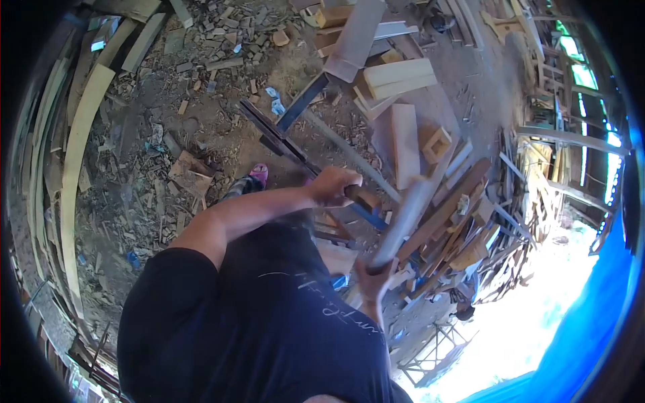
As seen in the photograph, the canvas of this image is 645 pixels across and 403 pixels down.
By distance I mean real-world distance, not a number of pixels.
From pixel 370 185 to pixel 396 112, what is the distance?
33.11 inches

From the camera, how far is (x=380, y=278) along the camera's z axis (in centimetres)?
41.3

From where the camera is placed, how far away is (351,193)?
38.7 centimetres

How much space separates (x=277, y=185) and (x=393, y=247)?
95.9cm

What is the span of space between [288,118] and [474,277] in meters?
2.141

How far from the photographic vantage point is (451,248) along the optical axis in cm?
77.1

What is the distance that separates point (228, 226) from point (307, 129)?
0.996 m

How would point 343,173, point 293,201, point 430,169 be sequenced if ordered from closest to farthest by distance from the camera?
point 293,201, point 343,173, point 430,169

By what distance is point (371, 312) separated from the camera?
40.4cm

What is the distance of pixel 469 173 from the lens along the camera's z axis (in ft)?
2.382

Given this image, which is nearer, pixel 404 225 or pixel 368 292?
pixel 404 225

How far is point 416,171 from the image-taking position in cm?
65.8

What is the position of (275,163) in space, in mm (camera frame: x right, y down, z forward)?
(-273, -228, 1169)

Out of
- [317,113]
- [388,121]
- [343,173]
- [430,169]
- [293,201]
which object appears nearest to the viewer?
[293,201]

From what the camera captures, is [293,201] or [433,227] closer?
[293,201]

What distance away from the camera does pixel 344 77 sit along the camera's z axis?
18.47 inches

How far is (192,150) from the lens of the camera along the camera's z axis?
1.020 meters

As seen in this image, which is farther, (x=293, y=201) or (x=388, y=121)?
(x=388, y=121)

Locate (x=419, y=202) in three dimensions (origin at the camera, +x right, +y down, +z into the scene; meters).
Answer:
(0.175, 0.000, 0.347)

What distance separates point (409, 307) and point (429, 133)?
6.445 feet

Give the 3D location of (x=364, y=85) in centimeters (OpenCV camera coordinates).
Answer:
(11.5, -32.0, 49.5)

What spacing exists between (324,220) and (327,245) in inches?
15.18

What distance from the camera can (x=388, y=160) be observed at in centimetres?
62.8
